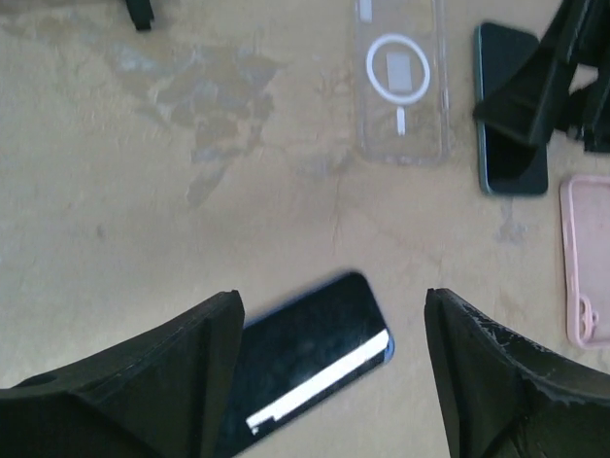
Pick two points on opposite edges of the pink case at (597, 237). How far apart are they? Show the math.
Actual size: about 15.6 cm
Opposite edges: (595, 176), (603, 347)
Size in pixels = sqrt((603 - 595)^2 + (347 - 176)^2) = 171 px
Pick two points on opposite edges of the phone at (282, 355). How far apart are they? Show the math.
Actual size: about 6.9 cm
Opposite edges: (259, 318), (313, 405)
Size in pixels = sqrt((313 - 259)^2 + (405 - 318)^2) = 102 px
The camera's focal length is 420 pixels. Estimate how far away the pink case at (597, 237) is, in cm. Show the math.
Depth = focal length * actual size / size in pixels = 420 * 15.6 / 171 = 38.3 cm
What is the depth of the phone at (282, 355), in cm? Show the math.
Depth = focal length * actual size / size in pixels = 420 * 6.9 / 102 = 28.4 cm
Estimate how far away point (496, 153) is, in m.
0.340
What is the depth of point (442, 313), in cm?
12.7
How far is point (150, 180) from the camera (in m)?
0.256
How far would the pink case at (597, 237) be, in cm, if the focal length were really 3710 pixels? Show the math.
Depth = focal length * actual size / size in pixels = 3710 * 15.6 / 171 = 338.5 cm
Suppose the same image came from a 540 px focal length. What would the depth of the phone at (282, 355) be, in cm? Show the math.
Depth = focal length * actual size / size in pixels = 540 * 6.9 / 102 = 36.5 cm
